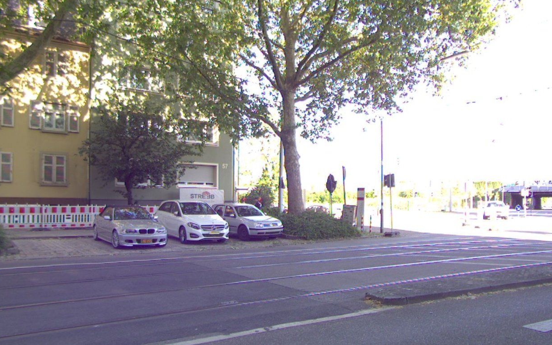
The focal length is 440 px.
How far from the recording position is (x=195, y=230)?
1572 cm

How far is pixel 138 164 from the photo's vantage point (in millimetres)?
22619

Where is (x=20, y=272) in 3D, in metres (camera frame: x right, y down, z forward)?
(-4.86, 1.83, 8.06)

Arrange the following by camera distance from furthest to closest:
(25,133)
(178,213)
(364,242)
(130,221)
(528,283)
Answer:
(25,133) > (178,213) > (364,242) > (130,221) > (528,283)

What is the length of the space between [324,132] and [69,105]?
1488 centimetres

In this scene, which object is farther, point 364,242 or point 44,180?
point 44,180

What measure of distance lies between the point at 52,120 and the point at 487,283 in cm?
2463

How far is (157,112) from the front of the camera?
2492 cm

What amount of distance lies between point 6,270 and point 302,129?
1905 centimetres

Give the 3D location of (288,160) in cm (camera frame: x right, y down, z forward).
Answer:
(58, -54, 2135)

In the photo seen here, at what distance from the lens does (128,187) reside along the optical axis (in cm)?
2433

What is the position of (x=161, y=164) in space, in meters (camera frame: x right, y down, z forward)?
(-6.49, -0.41, 24.65)

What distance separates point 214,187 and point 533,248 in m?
19.9

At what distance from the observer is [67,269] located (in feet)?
28.0

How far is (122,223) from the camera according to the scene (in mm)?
14007

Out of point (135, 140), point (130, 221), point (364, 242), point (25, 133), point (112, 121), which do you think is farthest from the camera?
point (135, 140)

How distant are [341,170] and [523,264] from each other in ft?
38.6

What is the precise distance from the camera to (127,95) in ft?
89.2

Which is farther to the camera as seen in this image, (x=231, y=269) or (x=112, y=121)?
(x=112, y=121)

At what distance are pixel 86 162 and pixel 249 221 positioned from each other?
13.5m

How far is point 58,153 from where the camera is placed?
987 inches

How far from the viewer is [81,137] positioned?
71.4 ft
